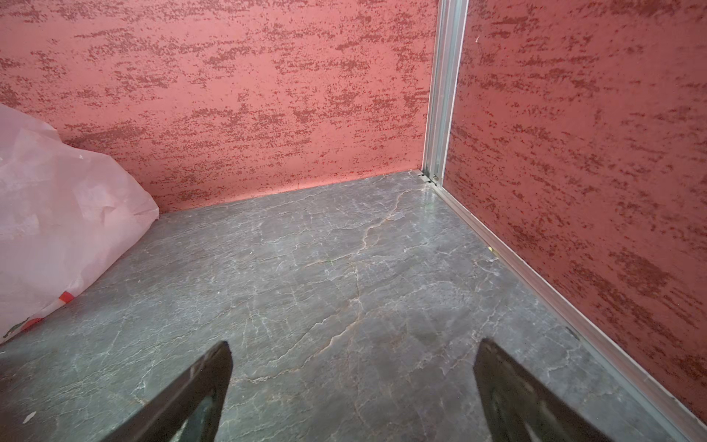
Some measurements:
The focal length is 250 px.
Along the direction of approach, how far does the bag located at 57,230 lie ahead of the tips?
16.6 centimeters
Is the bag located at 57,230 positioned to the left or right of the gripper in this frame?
left
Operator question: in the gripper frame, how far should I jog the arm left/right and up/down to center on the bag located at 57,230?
30.1 centimeters left, then 4.3 centimeters down
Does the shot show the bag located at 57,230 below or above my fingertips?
above
